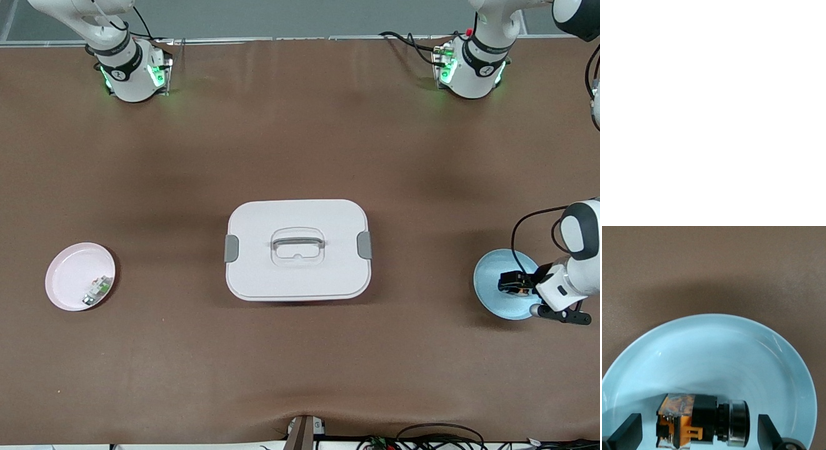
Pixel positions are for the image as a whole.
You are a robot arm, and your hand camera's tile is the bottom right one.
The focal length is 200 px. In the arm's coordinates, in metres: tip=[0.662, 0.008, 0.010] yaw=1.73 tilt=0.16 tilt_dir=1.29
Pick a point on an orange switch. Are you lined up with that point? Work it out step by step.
Orange switch: at (700, 422)
Where the gripper would land: (699, 424)
Gap right in the image ≈ -0.002 m
Gap up in the image ≈ 0.015 m
Image right, in the arm's axes = (cos(yaw), sin(yaw)) = (cos(1.73), sin(1.73)) = (-0.159, 0.987)
Image up, in the arm's axes = (-sin(yaw), cos(yaw)) = (-0.987, -0.159)
Move = gap right × image right + gap up × image up = -0.002 × (-0.159, 0.987) + 0.015 × (-0.987, -0.159) = (-0.014, -0.004) m
New position = tip + move = (0.662, 0.008) + (-0.014, -0.004) = (0.648, 0.004) m
Length of the move = √((-0.014)² + (-0.004)²) = 0.015 m
Lined up (within 0.02 m)? 0.015 < 0.02, so yes
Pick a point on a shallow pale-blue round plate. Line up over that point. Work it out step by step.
Shallow pale-blue round plate: at (700, 343)
Where the gripper would land: (699, 424)
Gap right in the image ≈ 0.003 m
Gap up in the image ≈ 0.067 m
Image right, in the arm's axes = (cos(yaw), sin(yaw)) = (cos(1.73), sin(1.73)) = (-0.159, 0.987)
Image up, in the arm's axes = (-sin(yaw), cos(yaw)) = (-0.987, -0.159)
Move = gap right × image right + gap up × image up = 0.003 × (-0.159, 0.987) + 0.067 × (-0.987, -0.159) = (-0.067, -0.008) m
New position = tip + move = (0.662, 0.008) + (-0.067, -0.008) = (0.595, 0.000) m
Length of the move = √((-0.067)² + (-0.008)²) = 0.067 m
Lined up already (within 0.02 m)? 0.067 ≥ 0.02, so no
